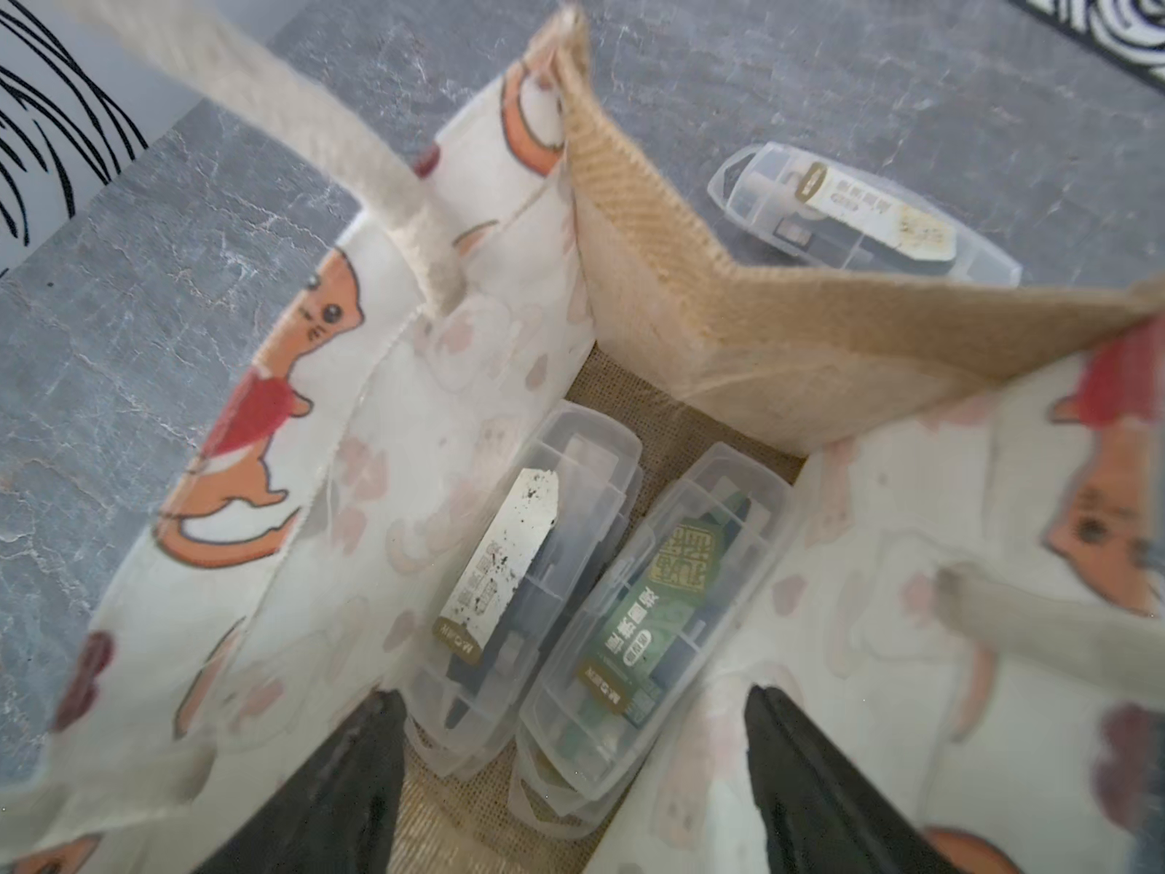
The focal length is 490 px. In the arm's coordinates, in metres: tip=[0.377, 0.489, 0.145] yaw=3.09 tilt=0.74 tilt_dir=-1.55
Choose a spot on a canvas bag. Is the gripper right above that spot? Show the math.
Canvas bag: pixel (266, 605)
Where the gripper would land: (593, 653)
Gap right in the image ≈ -0.075 m
Gap up in the image ≈ 0.017 m
Image right, in the arm's axes = (cos(yaw), sin(yaw)) = (cos(3.09), sin(3.09)) = (-0.999, 0.052)
Image up, in the arm's axes = (-sin(yaw), cos(yaw)) = (-0.052, -0.999)
Move = gap right * image right + gap up * image up = -0.075 * (-0.999, 0.052) + 0.017 * (-0.052, -0.999) = (0.074, -0.021) m
New position = tip + move = (0.377, 0.489) + (0.074, -0.021) = (0.451, 0.468) m
Length of the move = sqrt(0.074^2 + (-0.021)^2) = 0.077 m
Lined up (within 0.02 m)? 0.077 >= 0.02, so no
